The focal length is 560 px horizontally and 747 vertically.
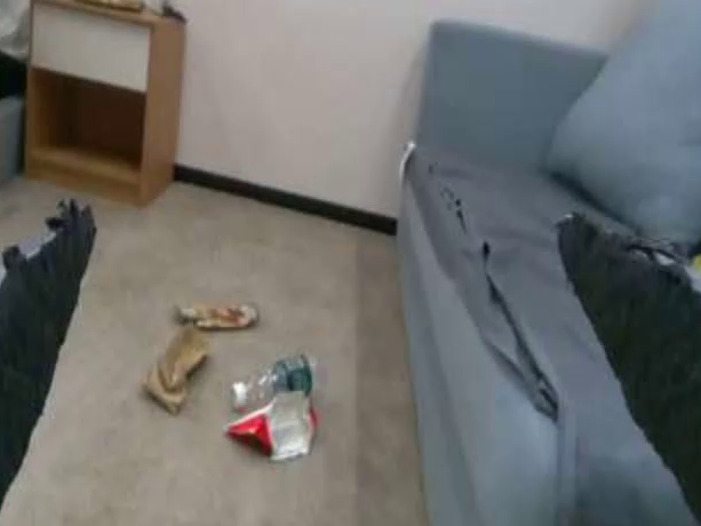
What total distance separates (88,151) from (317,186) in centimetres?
79.5

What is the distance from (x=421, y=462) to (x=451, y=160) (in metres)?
0.671

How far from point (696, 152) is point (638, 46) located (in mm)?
434

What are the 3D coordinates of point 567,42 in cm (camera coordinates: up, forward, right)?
(53.4, 187.2, 68.9)

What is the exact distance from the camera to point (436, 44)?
5.754ft

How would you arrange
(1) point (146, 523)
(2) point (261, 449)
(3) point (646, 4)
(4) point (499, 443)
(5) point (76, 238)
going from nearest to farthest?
(5) point (76, 238) < (4) point (499, 443) < (1) point (146, 523) < (2) point (261, 449) < (3) point (646, 4)

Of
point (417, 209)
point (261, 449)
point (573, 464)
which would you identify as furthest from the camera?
point (417, 209)

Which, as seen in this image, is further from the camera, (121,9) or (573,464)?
(121,9)

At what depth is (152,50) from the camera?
158.7 centimetres

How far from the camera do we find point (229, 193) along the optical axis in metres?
2.001

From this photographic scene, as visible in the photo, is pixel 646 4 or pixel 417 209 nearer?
pixel 417 209

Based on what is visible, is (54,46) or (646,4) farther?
(646,4)

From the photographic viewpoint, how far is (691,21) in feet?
4.345

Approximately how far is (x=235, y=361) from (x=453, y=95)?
1.003 metres

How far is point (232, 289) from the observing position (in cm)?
137.7

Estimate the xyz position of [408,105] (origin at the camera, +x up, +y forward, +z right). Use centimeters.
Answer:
(40.2, 192.5, 19.1)

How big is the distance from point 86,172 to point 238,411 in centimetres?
99.4

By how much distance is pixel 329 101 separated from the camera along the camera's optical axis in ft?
6.311

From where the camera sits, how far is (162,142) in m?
1.809

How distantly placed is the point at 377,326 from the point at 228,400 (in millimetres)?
501

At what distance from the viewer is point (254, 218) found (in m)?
1.840

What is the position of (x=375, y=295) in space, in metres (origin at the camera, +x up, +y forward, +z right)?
(-0.067, 1.570, 0.063)

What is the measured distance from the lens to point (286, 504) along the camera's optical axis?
2.781 ft
